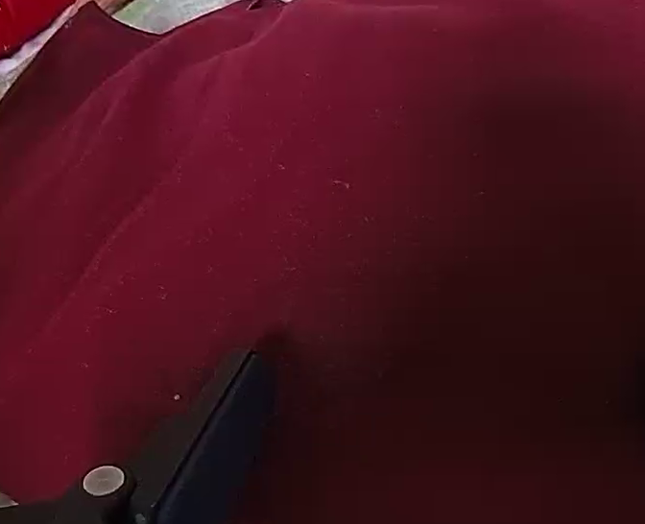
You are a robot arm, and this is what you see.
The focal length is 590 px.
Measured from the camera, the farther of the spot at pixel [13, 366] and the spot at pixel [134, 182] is the spot at pixel [134, 182].
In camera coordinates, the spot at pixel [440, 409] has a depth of 11.2 cm.
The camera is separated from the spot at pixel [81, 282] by 17.5 cm.
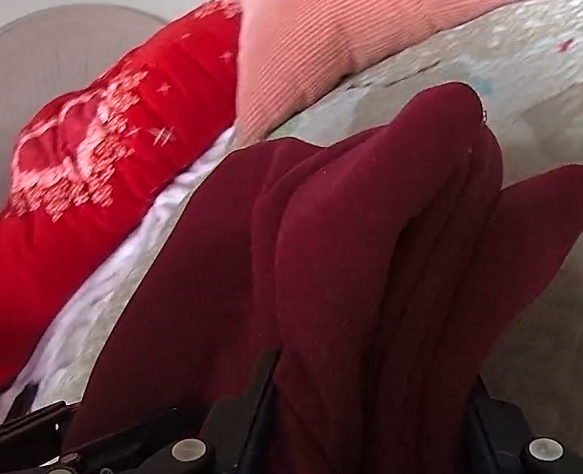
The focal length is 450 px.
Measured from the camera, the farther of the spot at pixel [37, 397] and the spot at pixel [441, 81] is the spot at pixel [37, 397].
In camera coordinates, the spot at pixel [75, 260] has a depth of 62.6 cm.
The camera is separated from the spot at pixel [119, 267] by 61.4 cm.
